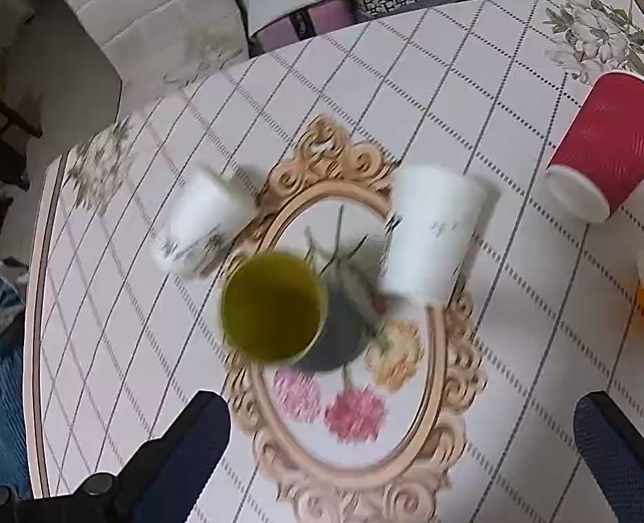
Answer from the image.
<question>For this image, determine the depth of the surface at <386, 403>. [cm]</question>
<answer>30.8 centimetres</answer>
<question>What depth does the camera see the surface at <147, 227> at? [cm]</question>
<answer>43.6 centimetres</answer>
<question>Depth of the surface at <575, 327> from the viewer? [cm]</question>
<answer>27.7 centimetres</answer>
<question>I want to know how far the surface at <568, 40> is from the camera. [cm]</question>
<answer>34.3 centimetres</answer>
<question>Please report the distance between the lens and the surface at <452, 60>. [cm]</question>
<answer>38.1 centimetres</answer>
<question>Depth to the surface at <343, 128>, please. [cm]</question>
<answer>39.3 centimetres</answer>
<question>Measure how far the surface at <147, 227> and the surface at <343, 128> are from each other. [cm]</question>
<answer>23.5 centimetres</answer>
